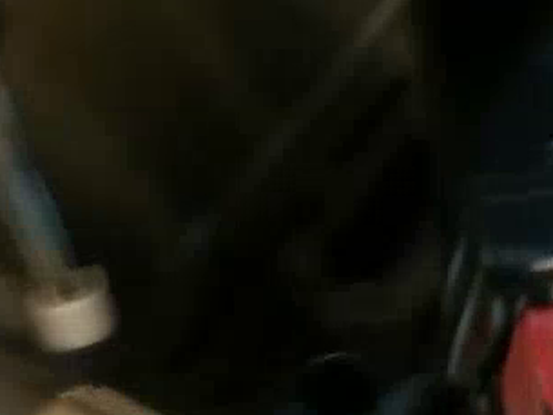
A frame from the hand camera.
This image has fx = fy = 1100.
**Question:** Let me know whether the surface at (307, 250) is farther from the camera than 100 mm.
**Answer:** yep

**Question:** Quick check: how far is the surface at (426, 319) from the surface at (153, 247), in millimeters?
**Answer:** 69 mm

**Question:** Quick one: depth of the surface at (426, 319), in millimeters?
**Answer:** 266 mm

